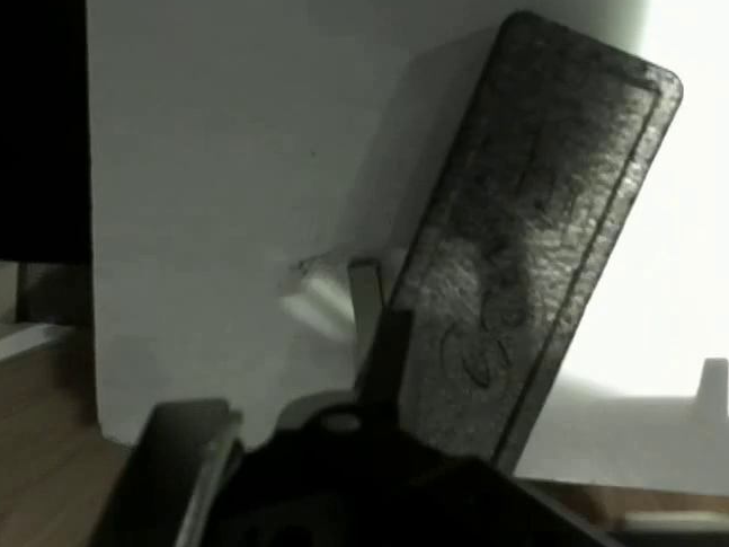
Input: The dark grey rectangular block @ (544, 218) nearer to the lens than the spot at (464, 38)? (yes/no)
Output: yes
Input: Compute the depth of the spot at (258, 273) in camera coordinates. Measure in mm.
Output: about 269 mm
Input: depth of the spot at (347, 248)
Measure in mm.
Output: about 258 mm
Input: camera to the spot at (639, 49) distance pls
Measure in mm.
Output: about 218 mm
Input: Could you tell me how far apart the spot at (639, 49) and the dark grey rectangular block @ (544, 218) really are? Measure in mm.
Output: about 62 mm
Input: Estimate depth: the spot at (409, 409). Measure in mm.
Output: about 138 mm
